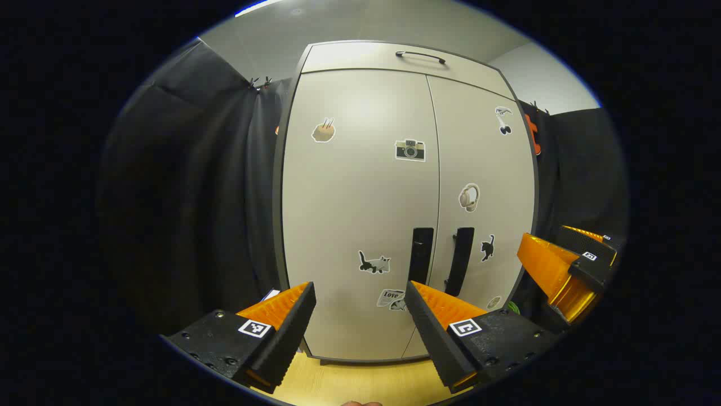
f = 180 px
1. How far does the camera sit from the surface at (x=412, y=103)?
26.1 centimeters
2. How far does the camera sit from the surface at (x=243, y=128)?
66.7 centimeters
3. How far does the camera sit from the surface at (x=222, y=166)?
57.4 centimeters
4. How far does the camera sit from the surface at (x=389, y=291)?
27.2 centimeters
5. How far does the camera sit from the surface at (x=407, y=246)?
26.6 centimeters
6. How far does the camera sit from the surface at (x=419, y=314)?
9.8 centimeters
